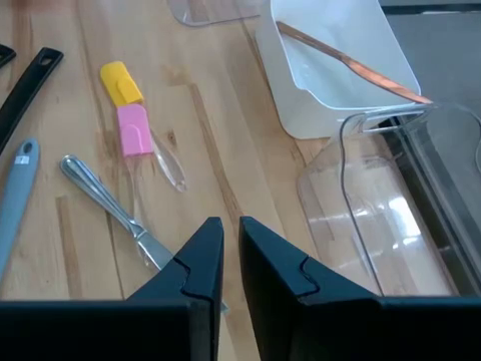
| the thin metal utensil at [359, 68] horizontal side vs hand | Right. |
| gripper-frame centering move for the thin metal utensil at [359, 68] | 172mm to the right, then 42mm up. |
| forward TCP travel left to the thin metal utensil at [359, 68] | 307mm. |
